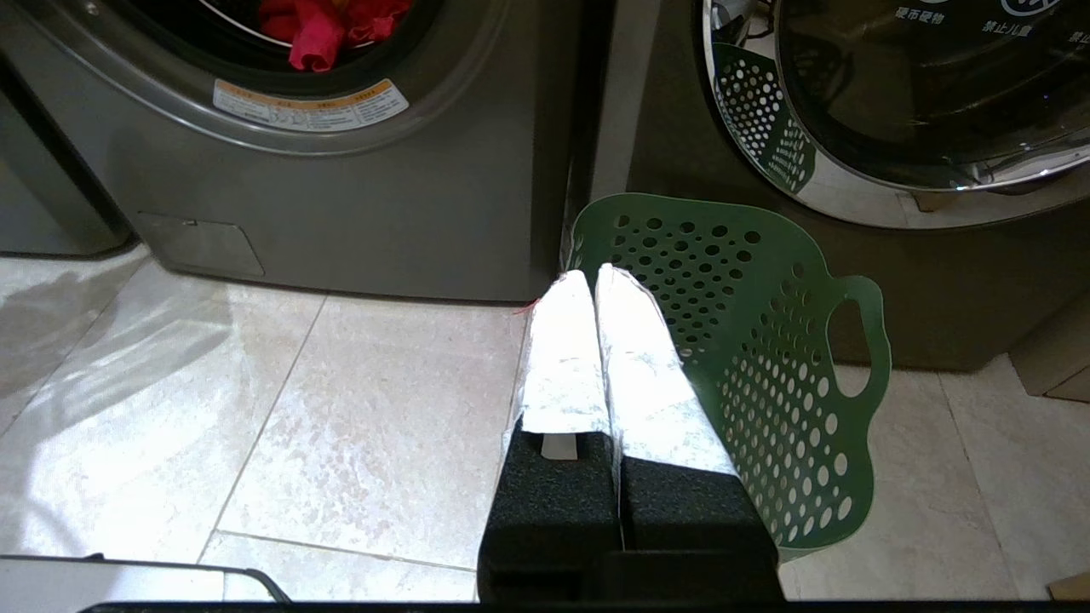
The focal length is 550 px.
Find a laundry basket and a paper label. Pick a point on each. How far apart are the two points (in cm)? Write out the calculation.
Laundry basket: at (728, 262), depth ~ 69.7 cm
Paper label: at (342, 113), depth ~ 64.5 cm
Offset across the image ~ 49.9 cm
Depth offset = 69.7 - 64.5 = 5.2 cm
Distance = sqrt(offset across the image**2 + depth offset**2) = sqrt(49.9**2 + 5.2**2) = 50.2 cm
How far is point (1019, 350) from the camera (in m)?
0.901
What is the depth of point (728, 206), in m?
0.637
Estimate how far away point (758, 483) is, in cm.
65.8
